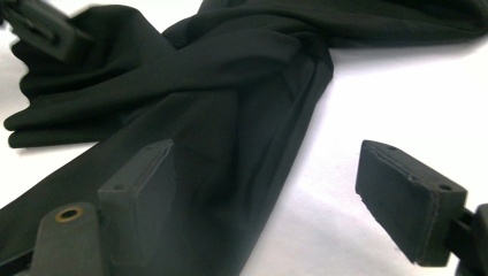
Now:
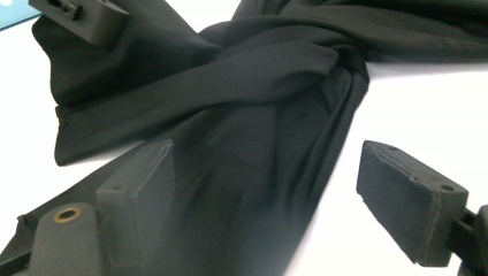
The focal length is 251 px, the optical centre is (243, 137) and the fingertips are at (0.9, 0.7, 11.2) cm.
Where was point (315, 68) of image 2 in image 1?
[274, 53]
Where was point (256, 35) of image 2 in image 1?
[216, 26]
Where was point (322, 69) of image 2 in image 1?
[282, 55]
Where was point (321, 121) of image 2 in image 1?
[282, 111]
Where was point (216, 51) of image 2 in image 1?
[178, 48]
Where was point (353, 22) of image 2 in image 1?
[314, 9]
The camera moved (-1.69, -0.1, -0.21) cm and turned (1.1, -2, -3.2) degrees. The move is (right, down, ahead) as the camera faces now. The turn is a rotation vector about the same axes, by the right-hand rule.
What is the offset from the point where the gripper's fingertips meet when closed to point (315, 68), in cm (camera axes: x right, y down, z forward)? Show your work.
Match in image 1: (274, 53)
Lens distortion: small
With the camera's turn undone = (274, 53) rotated by (-1.1, 2, 3.2) degrees = (287, 60)
Shift in x = 287 - 315 = -28 px
Pixels from centre = 287 - 243 = 44 px
Depth = (focal length * move right - pixels from centre * move ahead) / shift = (251 * (-1.69) - 44 * (-0.21)) / (-28) = (-424.19 - (-9.24)) / (-28) = -414.95 / (-28) = 14.8 cm
Right of the camera = (x - centre x) * depth / focal length = (315 - 243) * 14.8 / 251 = 4.2 cm
Down from the camera = (y - centre y) * depth / focal length = (68 - 137) * 14.8 / 251 = -4.1 cm
From the fingertips = (right, down, depth) - fingertips = (4.2, -4.1, 14.8) - (0.9, 0.7, 11.2) = (3.3, -4.8, 3.6) cm
Is that point where the fingertips would close? no
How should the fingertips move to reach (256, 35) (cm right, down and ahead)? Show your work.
Match in image 1: (216, 26)
Lens distortion: small
With the camera's turn undone = (216, 26) rotated by (-1.1, 2, 3.2) degrees = (231, 31)
Shift in x = 231 - 256 = -25 px
Pixels from centre = 231 - 243 = -12 px
Depth = (focal length * move right - pixels from centre * move ahead) / shift = (251 * (-1.69) - (-12) * (-0.21)) / (-25) = (-424.19 - 2.52) / (-25) = -426.71 / (-25) = 17.1 cm
Right of the camera = (x - centre x) * depth / focal length = (256 - 243) * 17.1 / 251 = 0.9 cm
Down from the camera = (y - centre y) * depth / focal length = (35 - 137) * 17.1 / 251 = -6.9 cm
From the fingertips = (right, down, depth) - fingertips = (0.9, -6.9, 17.1) - (0.9, 0.7, 11.2) = (0.0, -7.6, 5.9) cm
Is that point where the fingertips would close? no
